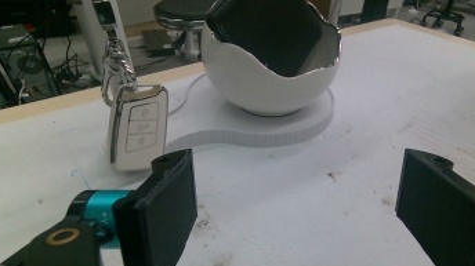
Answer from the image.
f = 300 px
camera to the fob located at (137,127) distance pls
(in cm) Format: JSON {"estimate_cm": 24}
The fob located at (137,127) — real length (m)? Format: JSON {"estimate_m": 0.07}
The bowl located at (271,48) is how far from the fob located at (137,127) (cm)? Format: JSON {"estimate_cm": 14}
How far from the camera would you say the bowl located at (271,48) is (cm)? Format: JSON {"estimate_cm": 28}
